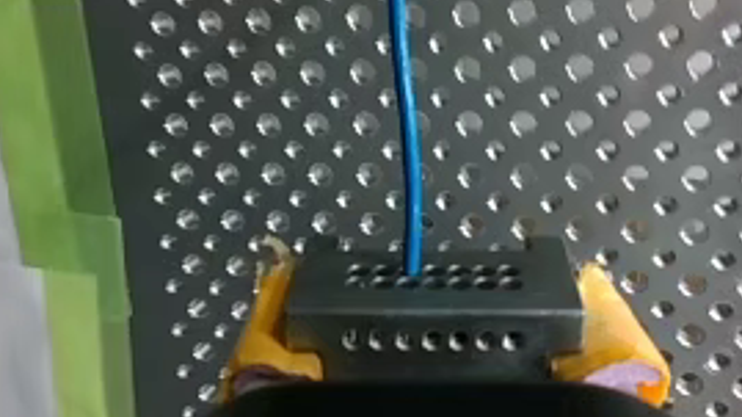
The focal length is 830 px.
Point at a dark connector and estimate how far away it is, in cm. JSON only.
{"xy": [434, 294], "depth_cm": 11.7}
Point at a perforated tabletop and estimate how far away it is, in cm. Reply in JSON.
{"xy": [726, 106], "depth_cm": 28.4}
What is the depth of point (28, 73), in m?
0.345
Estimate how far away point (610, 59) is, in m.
0.288
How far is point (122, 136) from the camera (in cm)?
34.2
